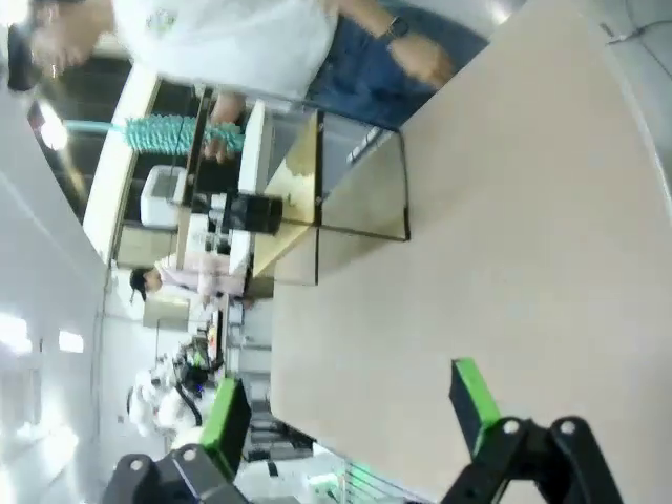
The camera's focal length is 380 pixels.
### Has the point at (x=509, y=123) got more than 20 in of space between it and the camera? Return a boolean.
false

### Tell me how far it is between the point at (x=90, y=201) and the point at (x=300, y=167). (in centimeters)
It comes to 438.6 cm.

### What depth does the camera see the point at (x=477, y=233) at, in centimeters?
Around 44.6 cm.

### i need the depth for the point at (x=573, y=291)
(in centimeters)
Roughly 30.1 cm from the viewpoint.

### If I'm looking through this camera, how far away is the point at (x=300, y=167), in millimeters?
Approximately 563 mm.

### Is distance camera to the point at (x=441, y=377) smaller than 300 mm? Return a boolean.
false

